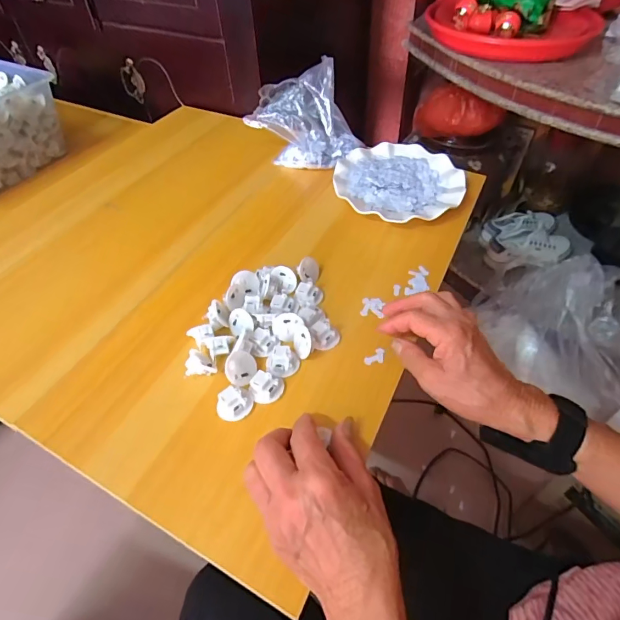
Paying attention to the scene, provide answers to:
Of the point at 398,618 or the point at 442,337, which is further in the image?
the point at 442,337

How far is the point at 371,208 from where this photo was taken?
57.0cm

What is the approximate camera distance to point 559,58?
796 mm

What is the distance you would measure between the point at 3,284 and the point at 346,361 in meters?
0.44

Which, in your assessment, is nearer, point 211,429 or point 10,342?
point 211,429

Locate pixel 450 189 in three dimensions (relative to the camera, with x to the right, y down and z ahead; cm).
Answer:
(20.0, -17.2, 58.5)

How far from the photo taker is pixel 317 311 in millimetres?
459

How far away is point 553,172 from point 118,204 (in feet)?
3.83

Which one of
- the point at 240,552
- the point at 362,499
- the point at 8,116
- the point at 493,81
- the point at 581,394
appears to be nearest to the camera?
the point at 362,499

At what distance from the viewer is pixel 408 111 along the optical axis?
1.25 m

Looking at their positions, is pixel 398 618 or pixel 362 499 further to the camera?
pixel 362 499

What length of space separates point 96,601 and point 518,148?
4.969 ft

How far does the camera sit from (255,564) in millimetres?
336

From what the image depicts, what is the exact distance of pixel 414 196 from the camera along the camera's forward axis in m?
0.58

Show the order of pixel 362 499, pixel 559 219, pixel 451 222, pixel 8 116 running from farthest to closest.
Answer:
1. pixel 559 219
2. pixel 8 116
3. pixel 451 222
4. pixel 362 499

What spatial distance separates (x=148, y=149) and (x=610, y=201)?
1.15 meters

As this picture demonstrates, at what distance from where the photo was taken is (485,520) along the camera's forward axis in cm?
84.1

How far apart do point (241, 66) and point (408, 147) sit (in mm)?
338

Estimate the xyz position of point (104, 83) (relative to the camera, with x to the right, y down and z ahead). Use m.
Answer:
(-0.530, -0.587, 1.046)

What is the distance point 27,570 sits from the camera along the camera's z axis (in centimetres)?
83.0

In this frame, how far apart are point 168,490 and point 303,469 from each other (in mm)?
126

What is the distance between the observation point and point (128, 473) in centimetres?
37.5

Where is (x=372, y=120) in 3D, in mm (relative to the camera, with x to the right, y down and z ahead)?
(182, -556, 1186)
